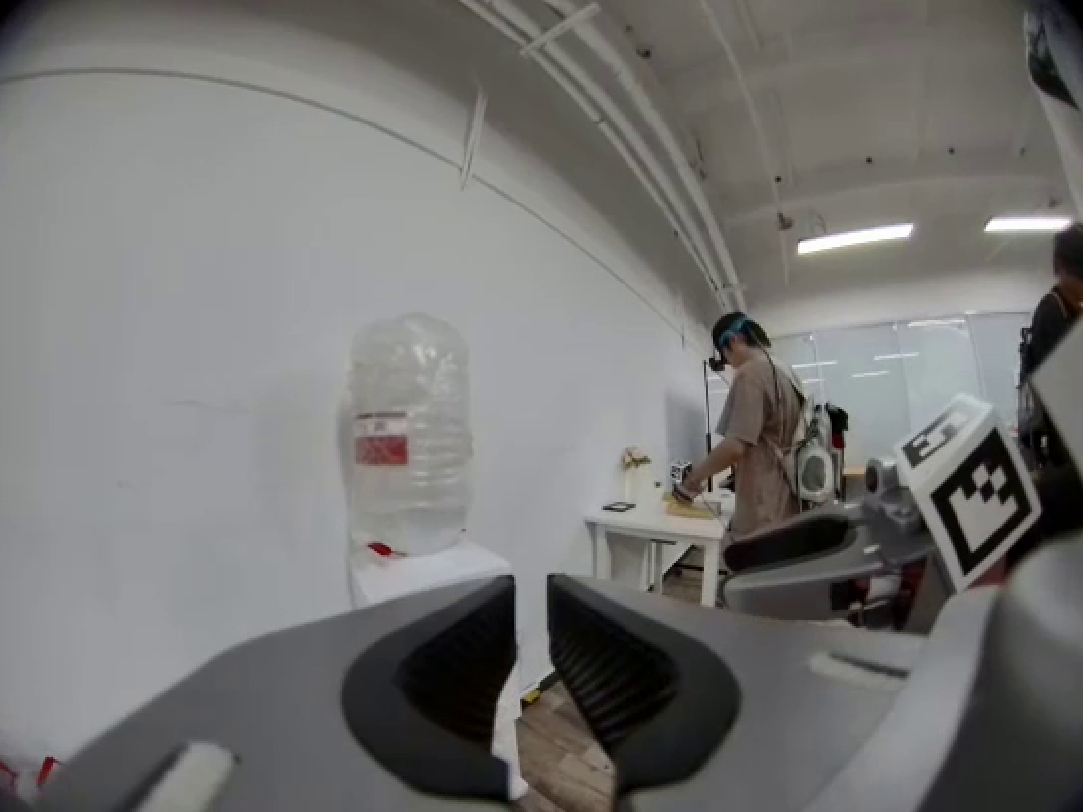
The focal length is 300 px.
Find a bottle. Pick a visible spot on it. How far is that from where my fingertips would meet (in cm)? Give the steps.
Where the fingertips would meet: at (554, 569), depth: about 11.0 cm
Bottle: at (410, 364), depth: about 52.1 cm
Forward = object depth - fingertip depth = 52.1 - 11.0 = 41.1 cm
Right of the fingertips: about -23.7 cm
Down from the fingertips: about -18.1 cm
Straight-line distance = sqrt(forward^2 + right^2 + down^2) = sqrt(41.1^2 + (-23.7)^2 + (-18.1)^2) = 50.8 cm
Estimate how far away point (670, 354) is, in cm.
236.8
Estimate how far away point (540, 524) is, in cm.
111.1
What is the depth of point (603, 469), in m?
1.464
